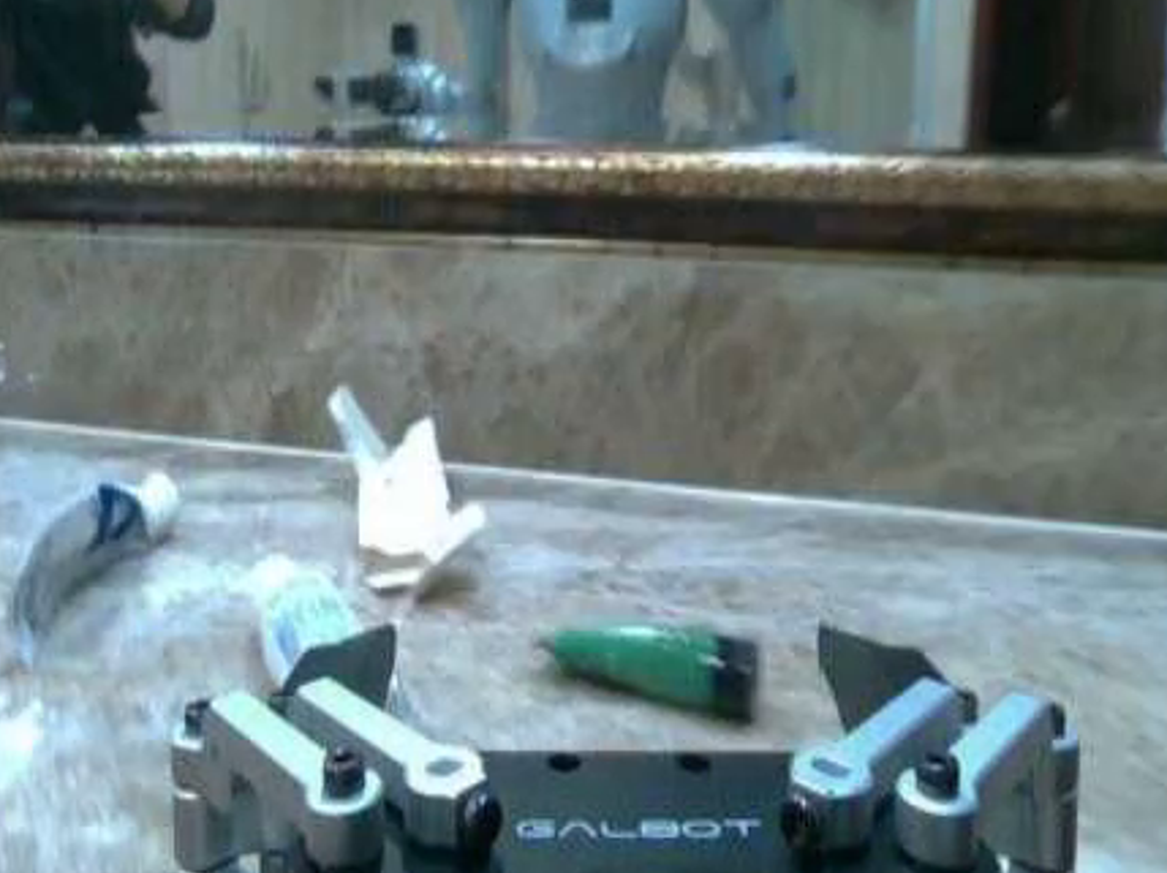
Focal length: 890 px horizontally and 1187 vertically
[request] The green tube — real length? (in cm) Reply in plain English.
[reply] End to end, the green tube spans about 9.4 centimeters.
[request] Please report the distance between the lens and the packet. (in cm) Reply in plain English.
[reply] The camera is separated from the packet by 54.0 centimeters.
